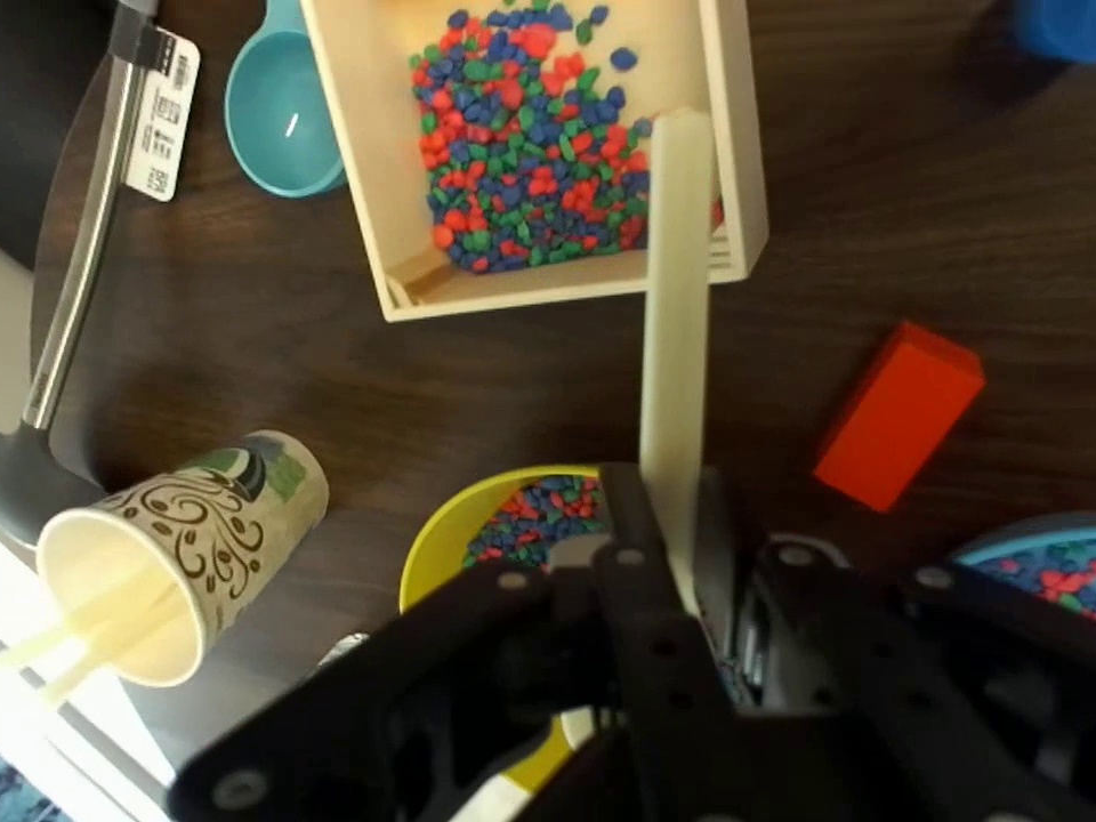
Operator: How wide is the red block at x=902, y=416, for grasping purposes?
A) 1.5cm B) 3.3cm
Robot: B
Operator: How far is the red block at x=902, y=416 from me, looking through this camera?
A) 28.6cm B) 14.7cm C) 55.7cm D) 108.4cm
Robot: A
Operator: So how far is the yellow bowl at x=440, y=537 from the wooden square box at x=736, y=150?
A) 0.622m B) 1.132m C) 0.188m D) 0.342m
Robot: C
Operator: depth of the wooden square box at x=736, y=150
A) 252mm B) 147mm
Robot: A
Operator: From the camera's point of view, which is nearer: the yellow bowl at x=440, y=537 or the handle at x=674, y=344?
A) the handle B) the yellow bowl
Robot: A
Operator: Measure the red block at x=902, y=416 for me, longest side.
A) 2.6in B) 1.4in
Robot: A
